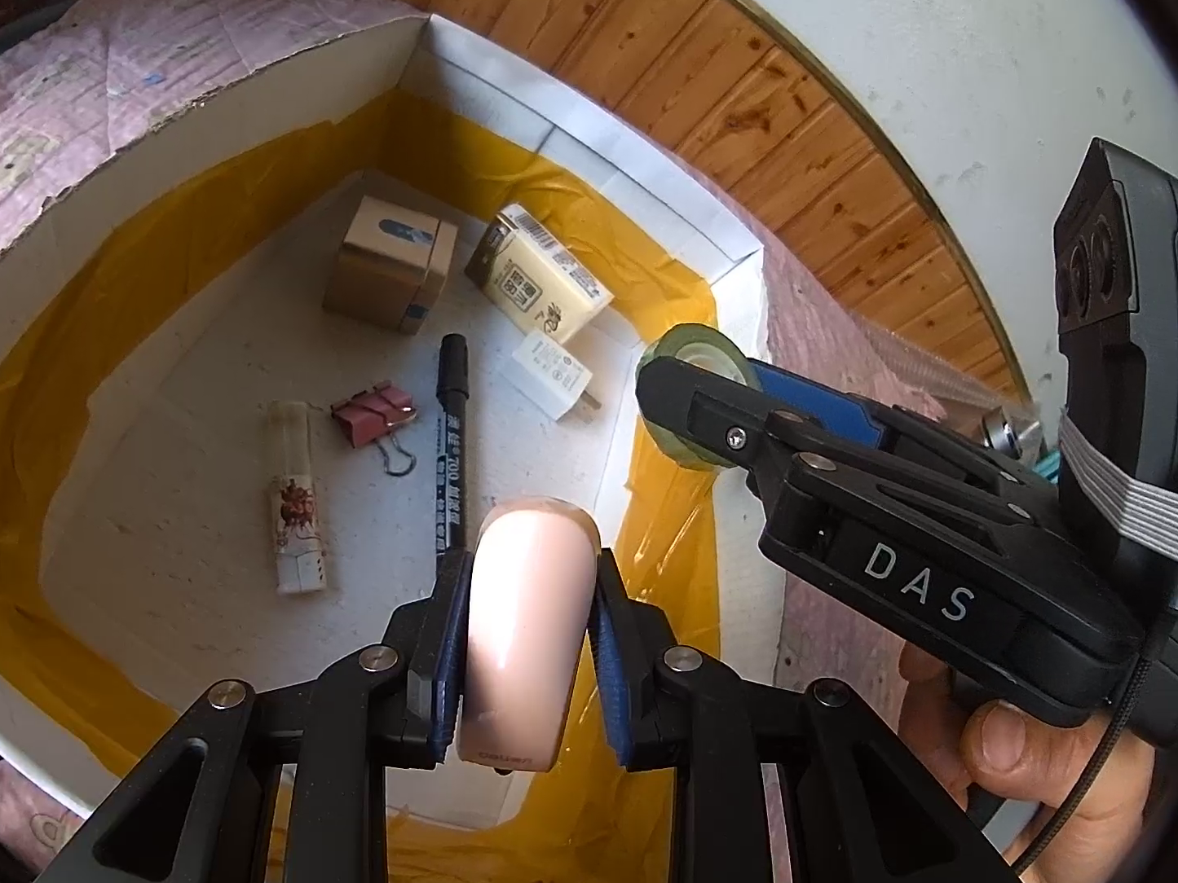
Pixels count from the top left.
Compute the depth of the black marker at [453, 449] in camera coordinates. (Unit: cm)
Seen from the camera, the black marker at [453, 449] lies at a depth of 22.1 centimetres.
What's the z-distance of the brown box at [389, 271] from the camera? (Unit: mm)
From the viewpoint of this photo, the brown box at [389, 271] is 209 millimetres away.
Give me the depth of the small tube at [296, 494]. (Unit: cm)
From the lens, the small tube at [296, 494] is about 18.3 centimetres away.
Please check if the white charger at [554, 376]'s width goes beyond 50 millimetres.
No
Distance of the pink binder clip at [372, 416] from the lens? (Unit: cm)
Along the camera's viewing axis, the pink binder clip at [372, 416] is 21.1 centimetres out.
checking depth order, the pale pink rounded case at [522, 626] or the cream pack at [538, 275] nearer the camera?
Between the cream pack at [538, 275] and the pale pink rounded case at [522, 626], the nearer to the camera turns out to be the pale pink rounded case.
